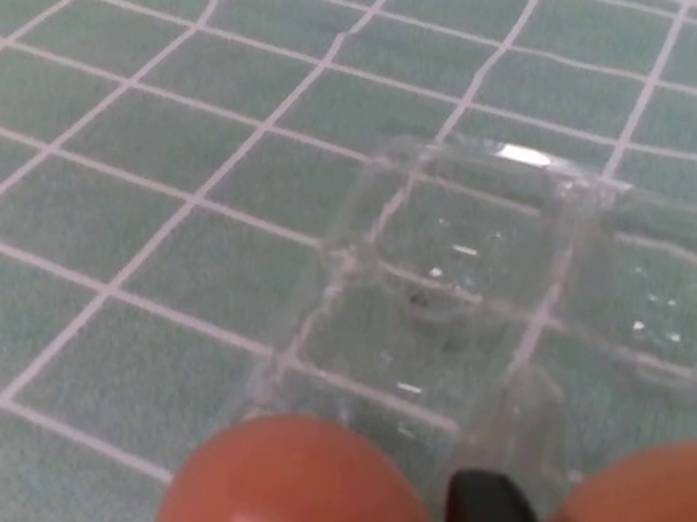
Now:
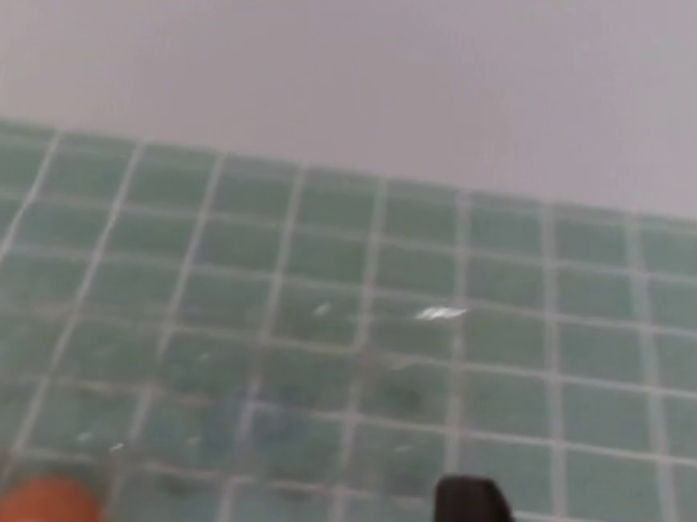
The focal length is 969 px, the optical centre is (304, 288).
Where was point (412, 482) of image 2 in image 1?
out of view
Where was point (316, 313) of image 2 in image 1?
out of view
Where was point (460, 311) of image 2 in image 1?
out of view
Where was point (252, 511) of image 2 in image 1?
out of view
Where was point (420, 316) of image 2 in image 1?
out of view
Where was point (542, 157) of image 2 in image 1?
out of view
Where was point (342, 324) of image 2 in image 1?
out of view
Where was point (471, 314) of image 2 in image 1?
out of view
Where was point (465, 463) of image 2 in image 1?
out of view
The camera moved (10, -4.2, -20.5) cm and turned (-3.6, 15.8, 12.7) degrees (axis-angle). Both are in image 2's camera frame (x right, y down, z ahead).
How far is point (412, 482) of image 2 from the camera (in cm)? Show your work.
Match in image 1: out of view, so can't triangulate
Depth by eye ≈ 41.7 cm
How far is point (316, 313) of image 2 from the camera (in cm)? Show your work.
Match in image 1: out of view, so can't triangulate
Depth by eye ≈ 47.2 cm
